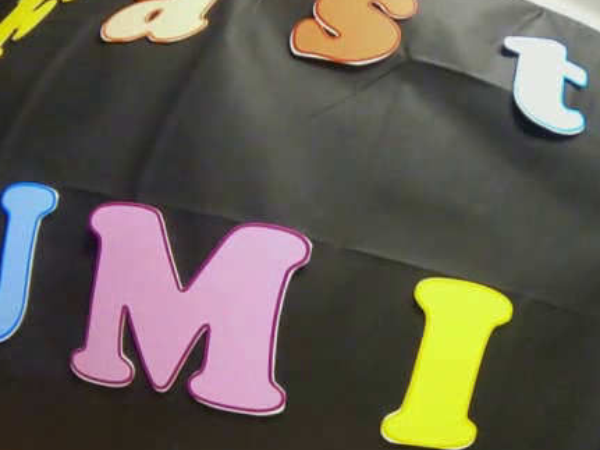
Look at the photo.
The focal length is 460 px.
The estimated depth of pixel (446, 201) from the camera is 27 in.
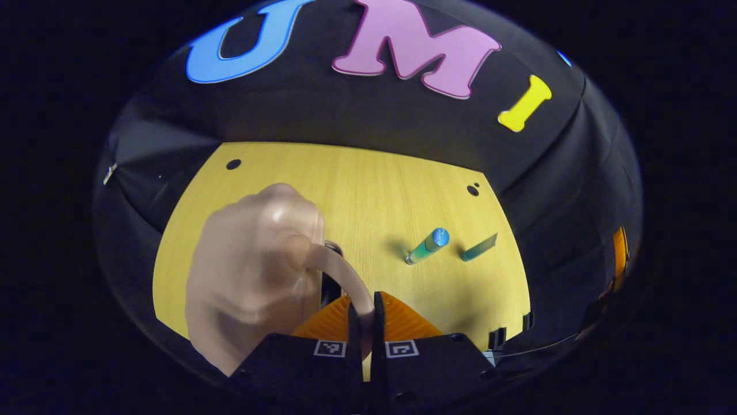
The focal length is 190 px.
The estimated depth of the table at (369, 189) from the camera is 19 in.
